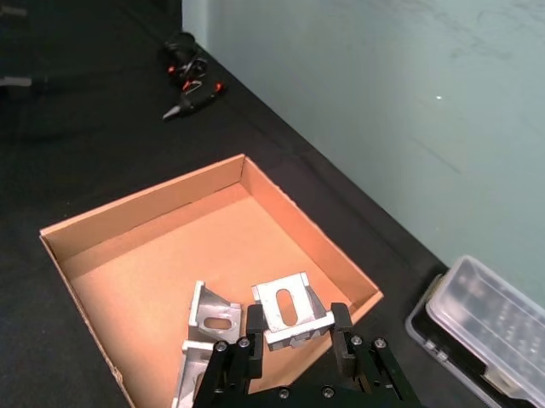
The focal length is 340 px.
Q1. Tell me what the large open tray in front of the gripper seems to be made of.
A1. Brown cardboard

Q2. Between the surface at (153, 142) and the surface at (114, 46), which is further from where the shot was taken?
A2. It would be the surface at (114, 46).

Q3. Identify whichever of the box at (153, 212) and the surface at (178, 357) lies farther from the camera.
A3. The box at (153, 212) sits farther back.

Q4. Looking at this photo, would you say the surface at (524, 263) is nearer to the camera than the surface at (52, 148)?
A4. No

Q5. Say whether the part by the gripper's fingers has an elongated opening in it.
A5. Yes, it does

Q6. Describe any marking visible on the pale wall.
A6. The wall has faint scuffs and a small white speck.

